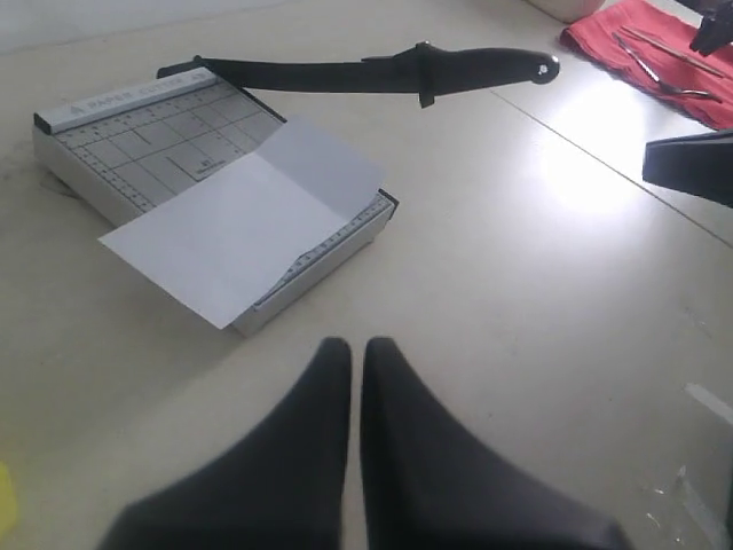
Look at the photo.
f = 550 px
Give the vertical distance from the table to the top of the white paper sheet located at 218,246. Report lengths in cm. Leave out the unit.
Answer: 4.3
